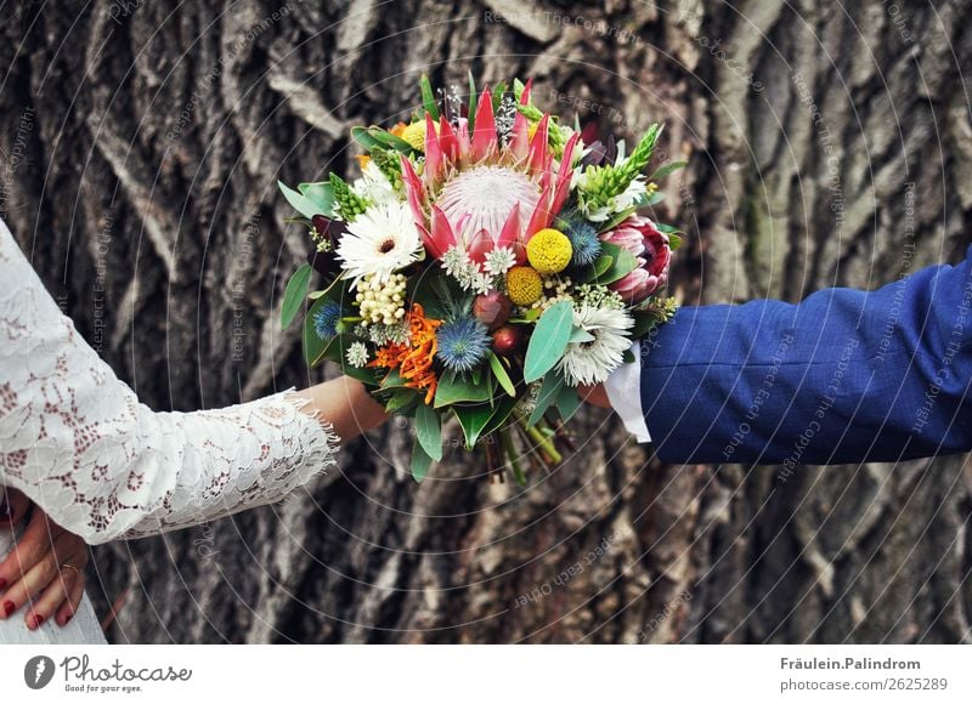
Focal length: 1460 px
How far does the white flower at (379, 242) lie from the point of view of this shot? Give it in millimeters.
around 1049 mm
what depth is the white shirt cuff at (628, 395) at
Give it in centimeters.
around 114.1 cm
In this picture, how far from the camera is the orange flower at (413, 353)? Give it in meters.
around 1.058 m
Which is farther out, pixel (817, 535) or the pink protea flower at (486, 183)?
pixel (817, 535)
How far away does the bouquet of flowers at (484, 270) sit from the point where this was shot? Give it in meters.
around 1.048 m
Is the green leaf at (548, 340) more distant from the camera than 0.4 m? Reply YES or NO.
YES
